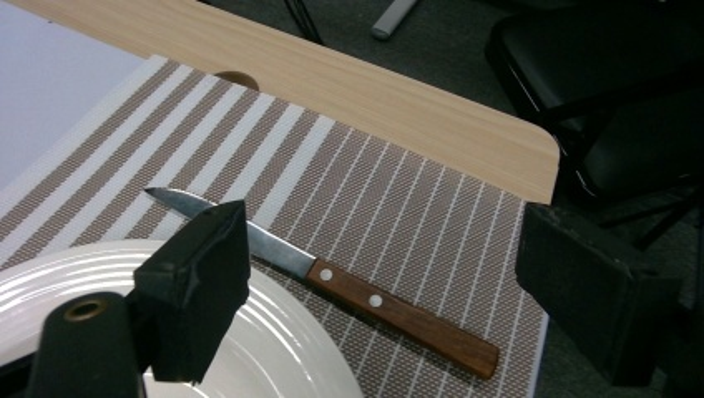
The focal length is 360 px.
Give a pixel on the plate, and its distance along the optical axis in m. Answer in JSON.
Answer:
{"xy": [283, 349], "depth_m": 0.142}

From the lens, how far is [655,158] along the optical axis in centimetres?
52.2

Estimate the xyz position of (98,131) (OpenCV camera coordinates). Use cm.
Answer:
(-16.2, -4.3, 23.0)

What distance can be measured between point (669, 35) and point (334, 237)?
0.79 m

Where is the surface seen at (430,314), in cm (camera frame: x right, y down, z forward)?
(3.8, 5.5, 17.2)

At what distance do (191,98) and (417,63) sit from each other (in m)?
1.07

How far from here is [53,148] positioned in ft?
0.73

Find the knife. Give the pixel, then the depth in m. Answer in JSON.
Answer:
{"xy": [332, 281], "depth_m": 0.178}

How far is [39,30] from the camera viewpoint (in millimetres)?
276

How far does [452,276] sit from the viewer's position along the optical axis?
0.636 feet

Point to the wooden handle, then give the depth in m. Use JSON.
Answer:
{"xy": [405, 319], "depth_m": 0.171}

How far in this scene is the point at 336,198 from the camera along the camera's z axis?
212 mm

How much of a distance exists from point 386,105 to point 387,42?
3.502 feet

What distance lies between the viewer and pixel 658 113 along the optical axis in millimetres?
561

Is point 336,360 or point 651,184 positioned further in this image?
point 651,184

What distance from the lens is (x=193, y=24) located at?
0.32m

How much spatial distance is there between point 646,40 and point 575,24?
0.12m

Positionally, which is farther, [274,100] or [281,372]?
[274,100]

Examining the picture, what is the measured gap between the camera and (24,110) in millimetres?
238
